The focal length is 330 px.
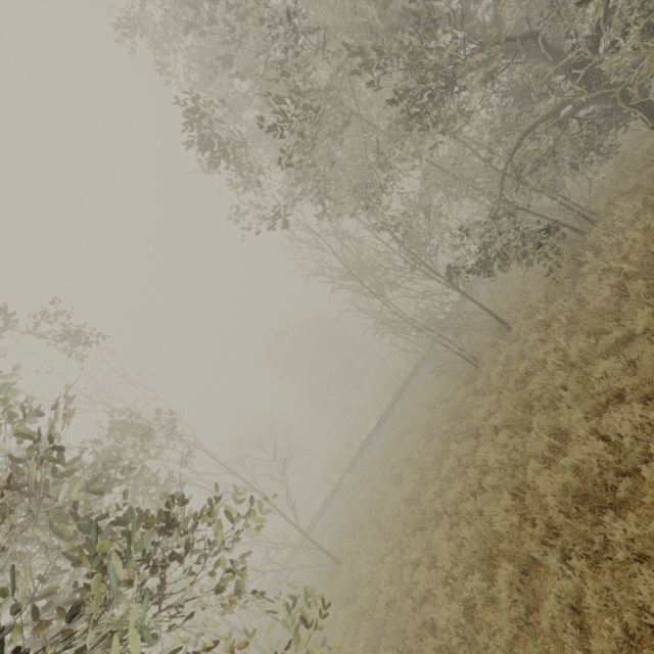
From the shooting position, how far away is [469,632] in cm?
573

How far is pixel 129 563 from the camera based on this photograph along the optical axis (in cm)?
176

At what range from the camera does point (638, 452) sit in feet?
15.8

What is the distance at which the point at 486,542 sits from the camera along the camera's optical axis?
6207mm

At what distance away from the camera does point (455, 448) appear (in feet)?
33.3

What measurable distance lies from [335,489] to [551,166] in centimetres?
2176

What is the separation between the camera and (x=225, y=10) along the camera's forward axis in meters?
7.11

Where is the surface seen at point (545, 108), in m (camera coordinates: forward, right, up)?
(11.16, 7.45, 7.45)

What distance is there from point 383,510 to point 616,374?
9.53m

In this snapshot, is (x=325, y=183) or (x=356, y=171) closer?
(x=325, y=183)

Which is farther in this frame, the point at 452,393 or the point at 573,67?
the point at 452,393

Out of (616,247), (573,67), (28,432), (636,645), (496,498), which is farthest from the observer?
(616,247)

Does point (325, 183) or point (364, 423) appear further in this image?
point (364, 423)

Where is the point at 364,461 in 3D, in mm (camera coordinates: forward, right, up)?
(21922, 2500, -9009)

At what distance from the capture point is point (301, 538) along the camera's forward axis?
955 inches

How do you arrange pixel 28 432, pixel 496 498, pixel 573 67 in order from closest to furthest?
pixel 28 432 → pixel 496 498 → pixel 573 67

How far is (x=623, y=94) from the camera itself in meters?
8.20

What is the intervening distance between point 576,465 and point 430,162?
29.6ft

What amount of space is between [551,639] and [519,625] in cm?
45

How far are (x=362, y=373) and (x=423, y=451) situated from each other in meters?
29.8

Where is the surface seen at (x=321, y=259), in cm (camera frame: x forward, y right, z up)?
(1236, -21, 257)
